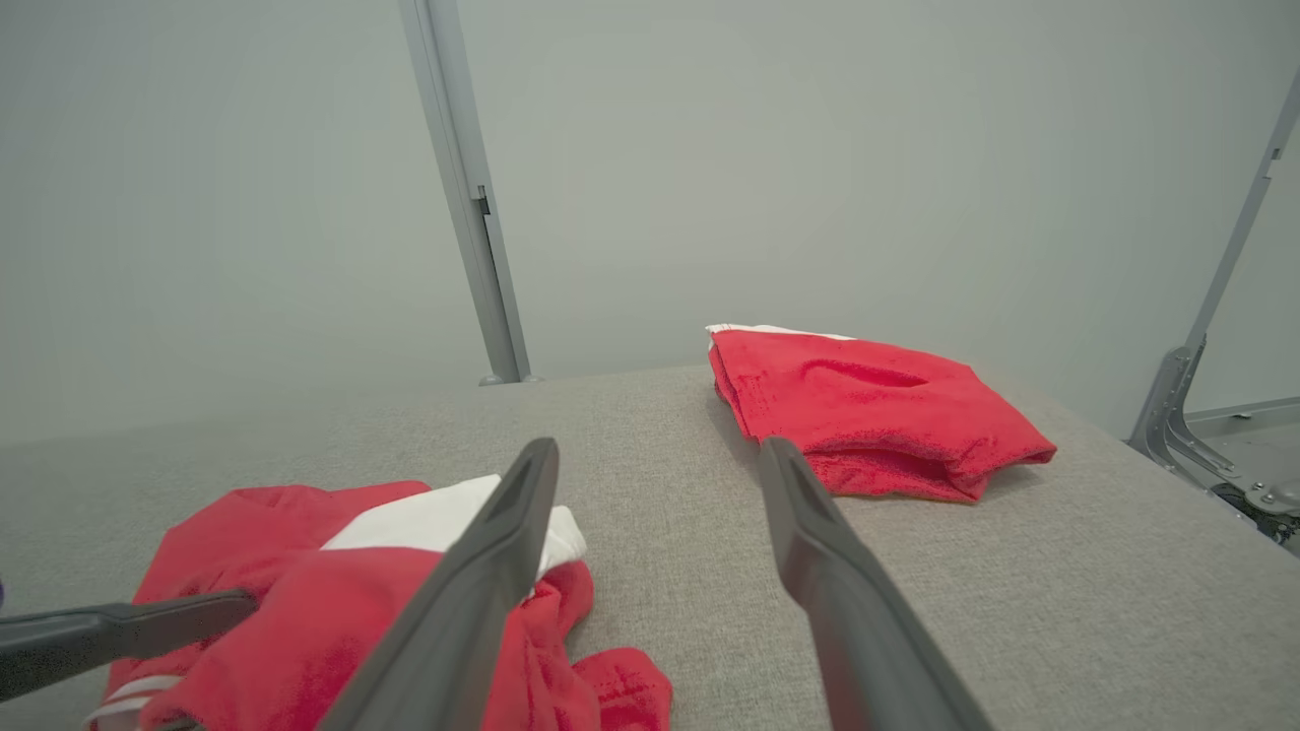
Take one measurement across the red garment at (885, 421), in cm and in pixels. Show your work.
Physical span ≈ 17.0 cm
Edges: (728, 401), (1050, 443)
Apparent span = √((1050 - 728)² + (443 - 401)²) = 325 px
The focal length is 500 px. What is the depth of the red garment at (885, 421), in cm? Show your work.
Distance from the camera = focal length · physical span / apparent span = 500 · 17.0 / 325 = 26.2 cm
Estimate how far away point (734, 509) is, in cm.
25.9
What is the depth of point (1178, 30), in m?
0.548
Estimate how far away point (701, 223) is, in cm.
65.4
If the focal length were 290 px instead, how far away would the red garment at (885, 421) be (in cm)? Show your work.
Distance from the camera = focal length · physical span / apparent span = 290 · 17.0 / 325 = 15.2 cm
